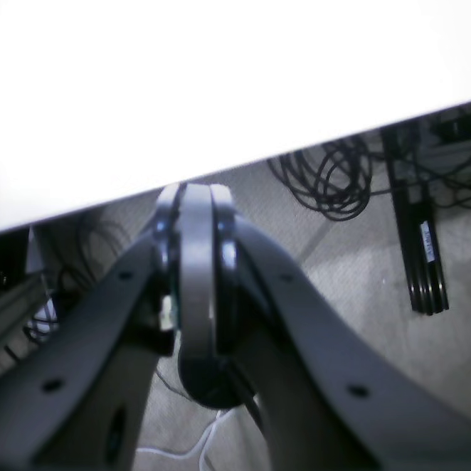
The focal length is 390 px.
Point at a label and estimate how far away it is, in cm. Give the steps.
Pixel: (425, 225)
Edge pixels: (423, 222), (431, 262)
Size in the image = sqrt((431 - 423)^2 + (262 - 222)^2) = 41 px
True size ≈ 10.5 cm
Distance from the camera = focal length * true size / size in the image = 390 * 10.5 / 41 = 99.9 cm
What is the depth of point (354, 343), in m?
0.065
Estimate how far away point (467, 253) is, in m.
1.047
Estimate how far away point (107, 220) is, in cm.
85.0
